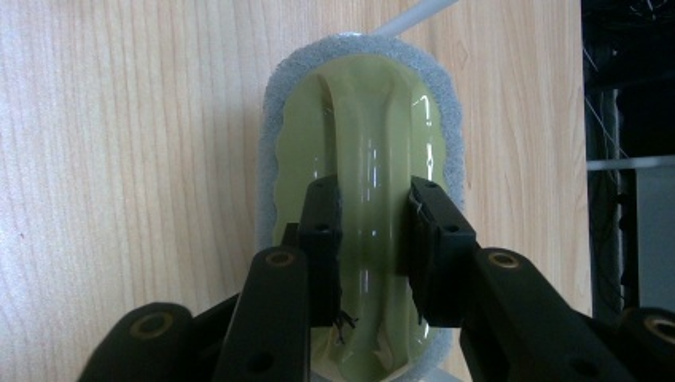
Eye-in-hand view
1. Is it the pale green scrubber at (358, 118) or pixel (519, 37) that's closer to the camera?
The pale green scrubber at (358, 118).
